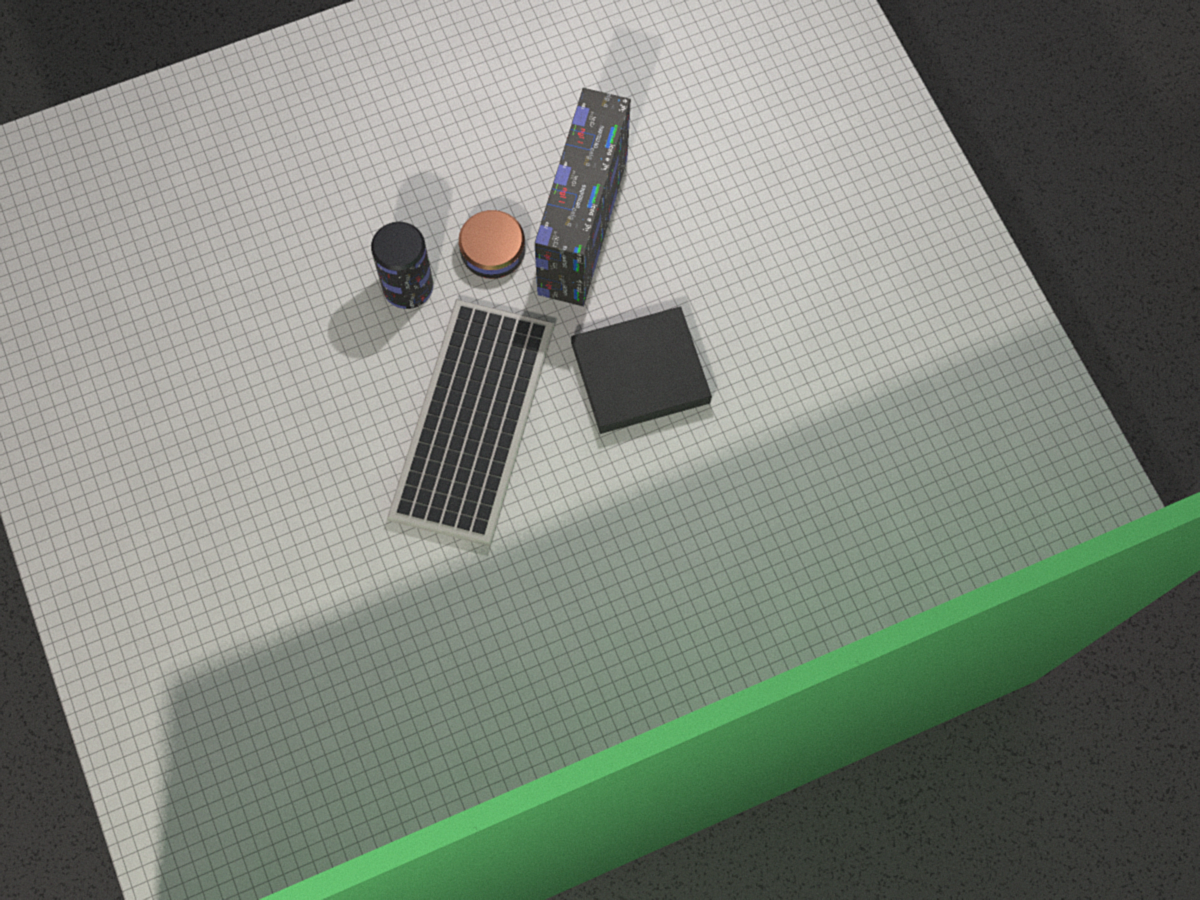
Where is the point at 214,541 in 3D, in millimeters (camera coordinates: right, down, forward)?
(-468, 111, 1913)

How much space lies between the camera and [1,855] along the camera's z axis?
253.9cm

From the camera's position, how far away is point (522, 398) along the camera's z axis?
6.428 feet

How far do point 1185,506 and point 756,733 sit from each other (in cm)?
44.7

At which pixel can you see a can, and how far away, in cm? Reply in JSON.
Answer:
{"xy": [402, 264], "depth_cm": 190.1}

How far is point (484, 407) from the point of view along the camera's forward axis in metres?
1.955

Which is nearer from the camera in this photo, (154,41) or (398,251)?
(398,251)

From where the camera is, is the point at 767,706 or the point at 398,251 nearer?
the point at 767,706

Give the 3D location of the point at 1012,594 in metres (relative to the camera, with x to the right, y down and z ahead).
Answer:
(0.360, 0.126, 1.374)

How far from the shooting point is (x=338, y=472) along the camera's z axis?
1.943m

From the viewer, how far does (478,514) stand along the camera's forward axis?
75.20 inches

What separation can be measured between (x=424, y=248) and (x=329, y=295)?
17.8cm

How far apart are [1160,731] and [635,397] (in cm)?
123.8

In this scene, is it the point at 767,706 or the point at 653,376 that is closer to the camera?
the point at 767,706

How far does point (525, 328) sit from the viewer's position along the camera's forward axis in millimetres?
1990

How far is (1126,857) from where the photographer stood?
8.395 feet

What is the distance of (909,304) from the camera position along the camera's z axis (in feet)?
6.645

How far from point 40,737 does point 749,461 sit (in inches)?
53.69
